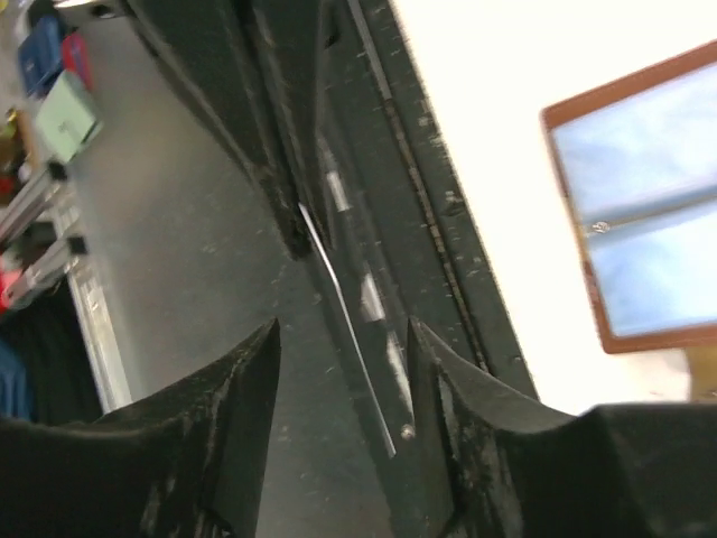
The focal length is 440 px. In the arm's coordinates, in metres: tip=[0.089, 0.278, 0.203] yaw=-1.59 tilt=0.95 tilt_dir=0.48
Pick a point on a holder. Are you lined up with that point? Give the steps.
Holder: at (644, 213)
Going straight down, the gripper lands at: (504, 279)
Error right in the picture ≈ 0.082 m
Error up in the picture ≈ 0.043 m
Picture right, in the arm's axes = (cos(yaw), sin(yaw)) = (cos(-1.59), sin(-1.59)) = (-0.019, -1.000)
Picture up, in the arm's axes = (-sin(yaw), cos(yaw)) = (1.000, -0.019)
Move = error right · picture right + error up · picture up = 0.082 · (-0.019, -1.000) + 0.043 · (1.000, -0.019) = (0.041, -0.083) m
New position = tip + move = (0.089, 0.278) + (0.041, -0.083) = (0.130, 0.195) m
Length of the move = √(0.041² + (-0.083)²) = 0.093 m
Lined up (within 0.02 m)? 0.093 ≥ 0.02, so no
